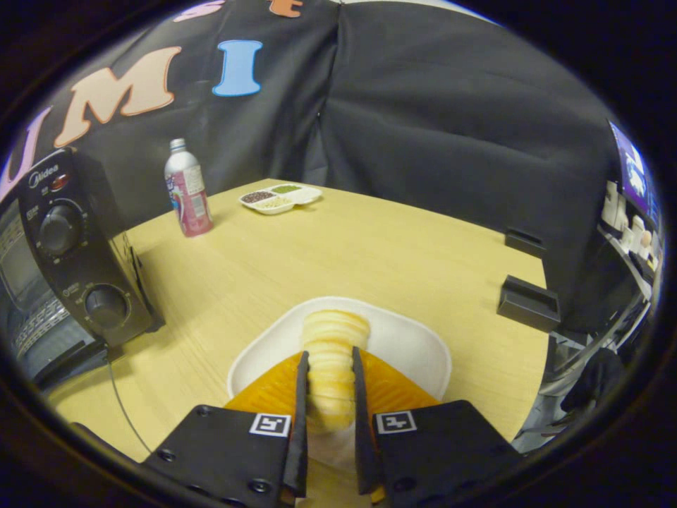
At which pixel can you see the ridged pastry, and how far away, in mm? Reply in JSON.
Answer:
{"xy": [333, 346], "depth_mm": 127}

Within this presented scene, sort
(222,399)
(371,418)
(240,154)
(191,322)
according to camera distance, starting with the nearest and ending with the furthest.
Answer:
(371,418), (222,399), (191,322), (240,154)

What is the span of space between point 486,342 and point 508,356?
29 mm

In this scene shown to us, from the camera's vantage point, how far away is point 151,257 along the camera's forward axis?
0.30 metres

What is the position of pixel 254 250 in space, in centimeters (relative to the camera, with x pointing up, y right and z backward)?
(0.6, -11.9, -31.4)

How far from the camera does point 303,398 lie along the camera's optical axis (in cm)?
7.9

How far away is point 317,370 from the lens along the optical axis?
0.11 metres

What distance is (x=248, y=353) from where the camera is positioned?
148 mm

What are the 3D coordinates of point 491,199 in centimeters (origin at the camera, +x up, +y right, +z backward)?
(21.5, 51.4, -62.9)

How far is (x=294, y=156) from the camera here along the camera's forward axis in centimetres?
83.1

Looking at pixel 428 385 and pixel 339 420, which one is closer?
pixel 339 420

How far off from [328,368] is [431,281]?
18.1 cm

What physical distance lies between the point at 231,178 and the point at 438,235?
645mm

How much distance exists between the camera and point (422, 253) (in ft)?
0.98

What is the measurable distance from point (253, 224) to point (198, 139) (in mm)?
407

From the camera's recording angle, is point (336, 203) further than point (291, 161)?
No

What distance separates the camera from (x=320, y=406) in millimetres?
86

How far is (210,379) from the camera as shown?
13.6 cm

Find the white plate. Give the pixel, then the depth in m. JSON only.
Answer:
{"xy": [411, 346], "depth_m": 0.159}
